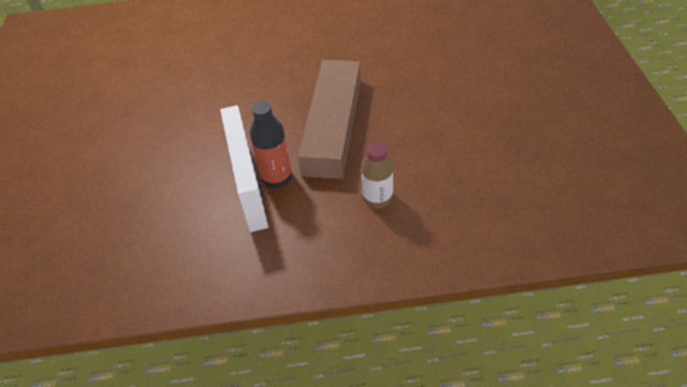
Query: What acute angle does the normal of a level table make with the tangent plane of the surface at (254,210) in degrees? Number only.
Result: 0
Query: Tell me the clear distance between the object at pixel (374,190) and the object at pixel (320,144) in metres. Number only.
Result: 0.046
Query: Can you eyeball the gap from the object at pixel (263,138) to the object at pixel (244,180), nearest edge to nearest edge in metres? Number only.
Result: 0.007
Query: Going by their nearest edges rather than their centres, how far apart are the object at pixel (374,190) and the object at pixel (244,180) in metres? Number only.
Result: 0.163
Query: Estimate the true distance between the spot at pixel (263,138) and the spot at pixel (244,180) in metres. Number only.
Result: 0.076
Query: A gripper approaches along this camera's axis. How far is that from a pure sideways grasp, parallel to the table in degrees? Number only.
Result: 51
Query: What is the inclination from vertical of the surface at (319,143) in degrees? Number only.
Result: 90
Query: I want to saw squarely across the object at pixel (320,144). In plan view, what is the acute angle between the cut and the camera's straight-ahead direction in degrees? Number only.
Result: 82
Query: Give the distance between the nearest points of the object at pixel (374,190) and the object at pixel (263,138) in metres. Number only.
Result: 0.130
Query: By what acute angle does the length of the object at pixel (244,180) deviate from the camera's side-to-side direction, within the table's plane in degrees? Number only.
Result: 74
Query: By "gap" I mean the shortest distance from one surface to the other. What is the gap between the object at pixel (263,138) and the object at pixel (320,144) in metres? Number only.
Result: 0.016
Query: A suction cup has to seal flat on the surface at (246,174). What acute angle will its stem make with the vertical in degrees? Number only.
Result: 0
